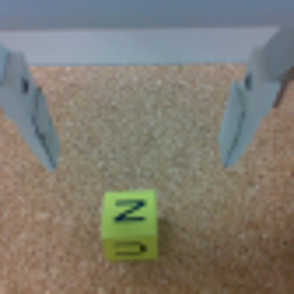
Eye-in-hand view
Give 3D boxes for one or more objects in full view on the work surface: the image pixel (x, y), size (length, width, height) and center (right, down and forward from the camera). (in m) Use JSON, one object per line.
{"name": "yellow-green letter cube", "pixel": [127, 218], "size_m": [0.050, 0.039, 0.034], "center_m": [-0.012, 0.049, 0.253]}

